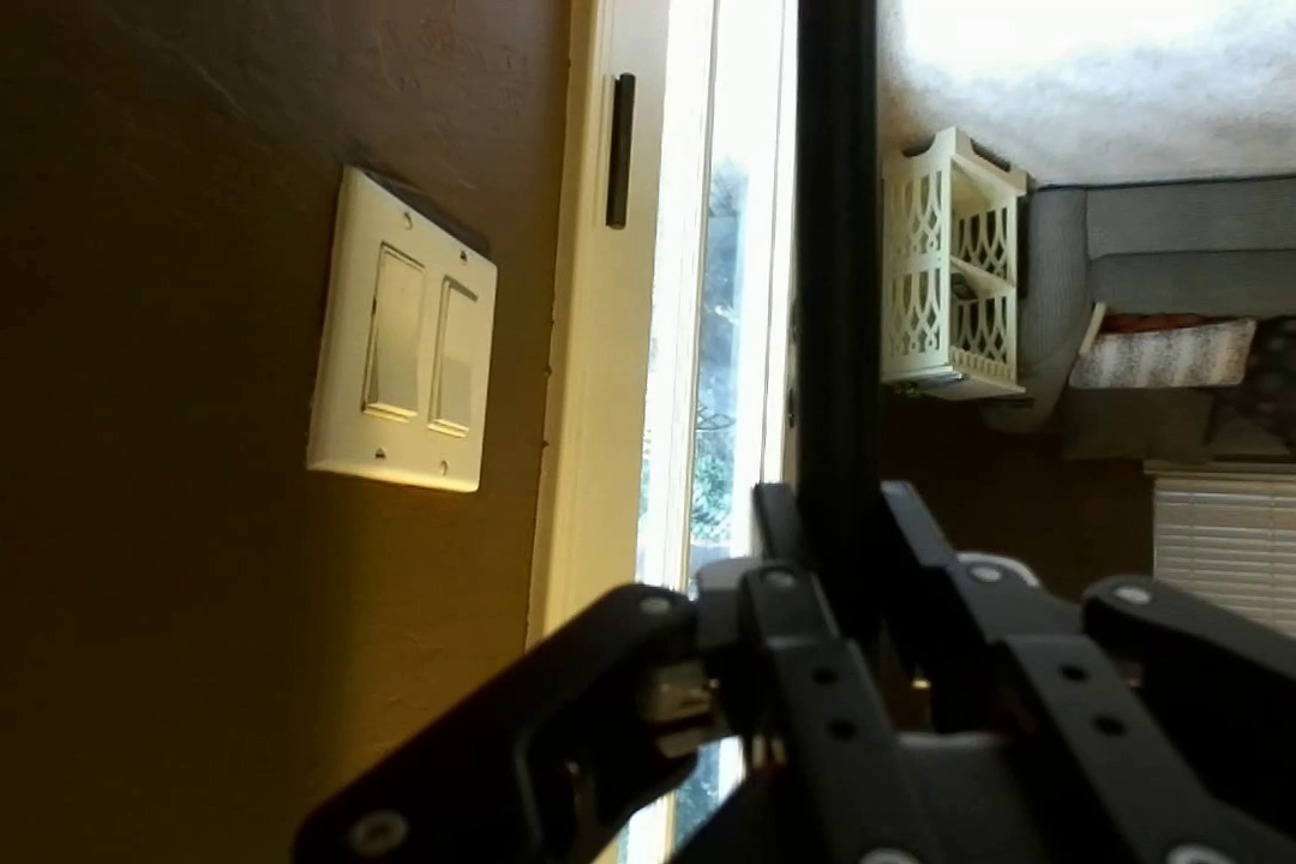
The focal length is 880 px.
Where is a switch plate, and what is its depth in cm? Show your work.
Pixel: (406, 336)
Edge pixels: (391, 481), (424, 218)
Apparent size = sqrt((424 - 391)^2 + (481 - 218)^2) = 265 px
Physical size ≈ 11.3 cm
Distance from the camera = focal length * physical size / apparent size = 880 * 11.3 / 265 = 37.5 cm
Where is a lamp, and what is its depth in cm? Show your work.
Pixel: (838, 265)
Edge pixels: (796, 319), (879, 319)
Apparent size = 879 - 796 = 83 px
Physical size ≈ 1.4 cm
Distance from the camera = focal length * physical size / apparent size = 880 * 1.4 / 83 = 14.8 cm
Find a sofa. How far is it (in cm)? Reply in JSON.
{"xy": [1247, 216], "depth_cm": 277.1}
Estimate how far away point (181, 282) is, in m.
0.264
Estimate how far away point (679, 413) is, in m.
0.853
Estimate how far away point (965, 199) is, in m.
2.857
